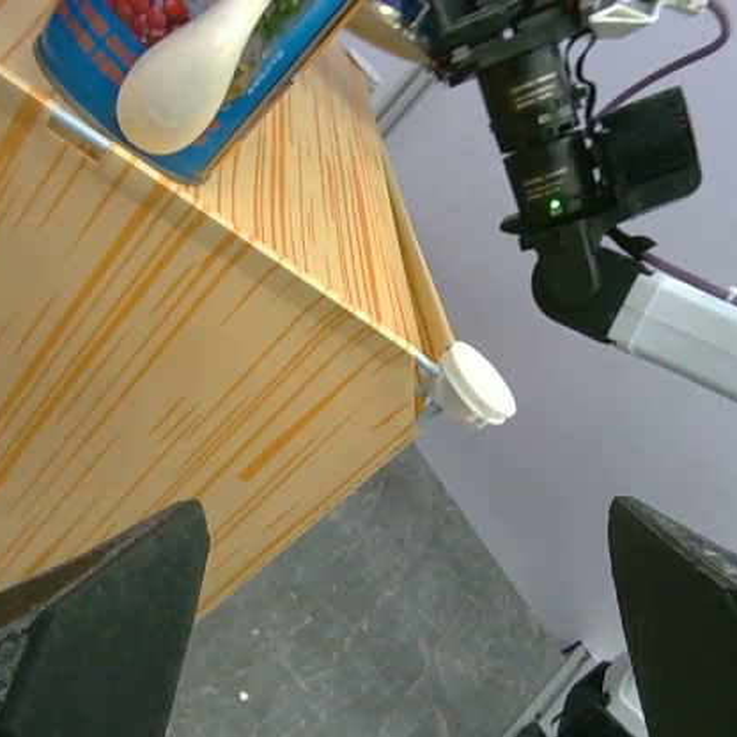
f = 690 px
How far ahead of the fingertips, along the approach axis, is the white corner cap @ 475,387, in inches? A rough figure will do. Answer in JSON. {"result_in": 4}
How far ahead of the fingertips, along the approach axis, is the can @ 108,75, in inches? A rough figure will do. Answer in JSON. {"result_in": 5}
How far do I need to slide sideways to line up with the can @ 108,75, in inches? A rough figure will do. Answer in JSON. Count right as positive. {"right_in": -3}
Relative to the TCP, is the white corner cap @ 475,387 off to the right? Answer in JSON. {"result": true}
